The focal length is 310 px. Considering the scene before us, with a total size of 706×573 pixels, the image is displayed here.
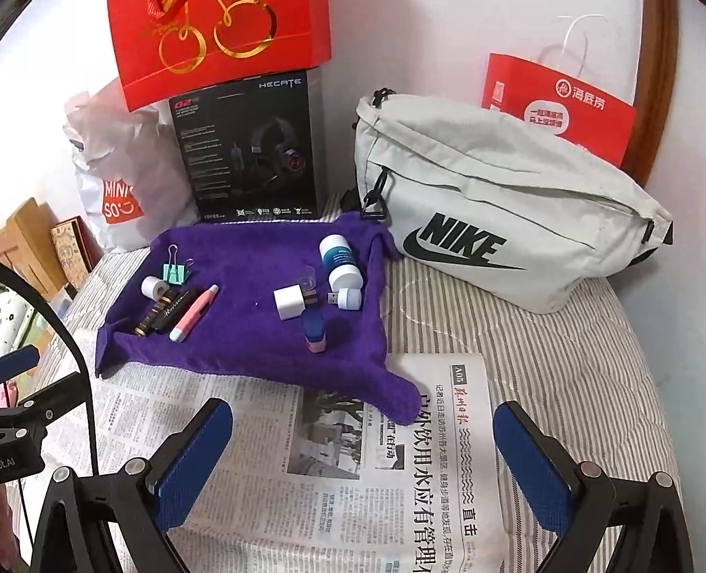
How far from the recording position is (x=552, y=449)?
0.214ft

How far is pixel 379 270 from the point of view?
1.111 ft

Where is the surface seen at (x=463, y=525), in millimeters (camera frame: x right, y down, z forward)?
(83, 180, 169)

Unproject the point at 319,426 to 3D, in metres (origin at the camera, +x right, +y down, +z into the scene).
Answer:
(-0.030, 0.121, 0.245)

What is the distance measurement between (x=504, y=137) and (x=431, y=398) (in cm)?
29.3

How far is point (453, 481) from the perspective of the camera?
7.88 inches

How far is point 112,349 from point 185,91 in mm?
351

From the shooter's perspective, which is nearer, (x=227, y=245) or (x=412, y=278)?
(x=412, y=278)

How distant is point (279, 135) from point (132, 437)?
407mm

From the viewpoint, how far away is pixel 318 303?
0.341 metres

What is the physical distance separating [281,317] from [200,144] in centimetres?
29.7

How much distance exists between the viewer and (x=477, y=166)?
1.014ft

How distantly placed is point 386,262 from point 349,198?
0.152 meters

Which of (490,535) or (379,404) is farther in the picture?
(379,404)

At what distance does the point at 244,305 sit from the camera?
13.53 inches

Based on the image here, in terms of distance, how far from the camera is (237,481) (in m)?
0.206

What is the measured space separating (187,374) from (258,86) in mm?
360

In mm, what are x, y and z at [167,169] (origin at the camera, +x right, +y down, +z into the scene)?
(-289, -191, 393)

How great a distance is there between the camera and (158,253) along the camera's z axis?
0.391m

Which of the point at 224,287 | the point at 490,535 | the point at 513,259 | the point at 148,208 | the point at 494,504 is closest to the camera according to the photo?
the point at 490,535

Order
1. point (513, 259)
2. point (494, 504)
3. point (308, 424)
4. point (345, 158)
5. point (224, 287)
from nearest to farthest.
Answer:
point (494, 504)
point (308, 424)
point (513, 259)
point (224, 287)
point (345, 158)

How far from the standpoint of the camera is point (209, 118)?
0.354 meters

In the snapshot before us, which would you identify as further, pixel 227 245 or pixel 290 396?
pixel 227 245
